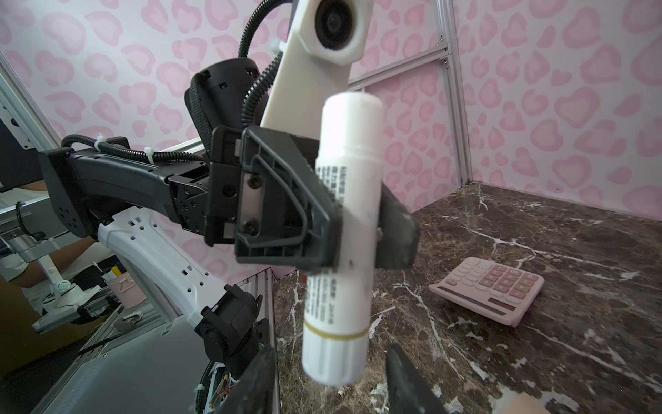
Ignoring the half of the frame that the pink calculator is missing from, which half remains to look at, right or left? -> right
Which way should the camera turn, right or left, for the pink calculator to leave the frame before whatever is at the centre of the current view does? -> left
